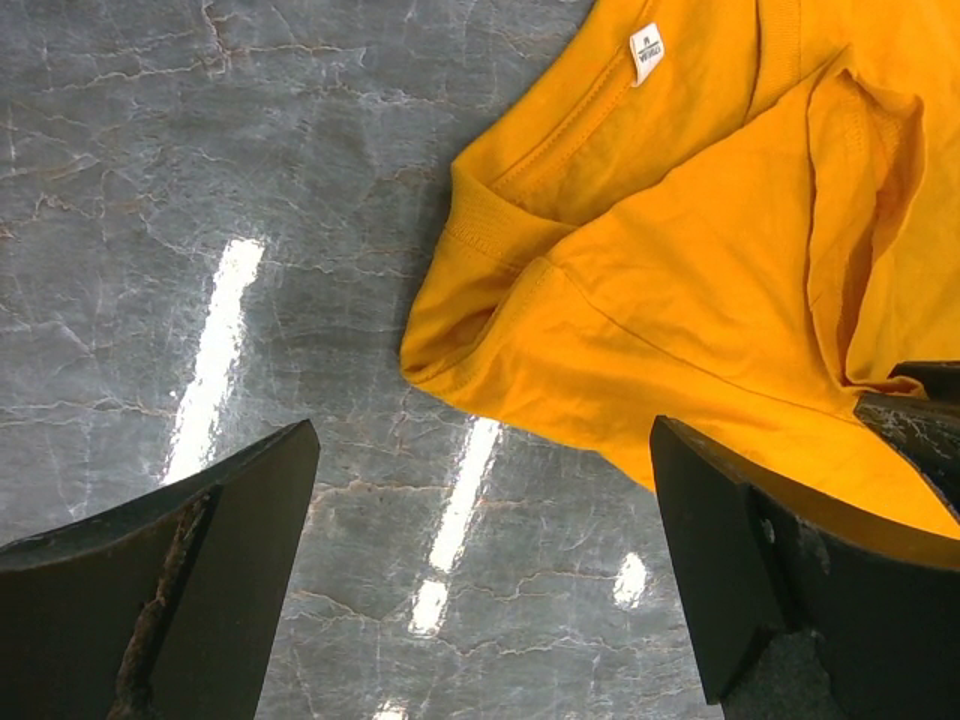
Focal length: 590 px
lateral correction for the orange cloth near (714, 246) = right 9.1 cm
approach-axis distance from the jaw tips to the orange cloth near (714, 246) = 10.1 cm
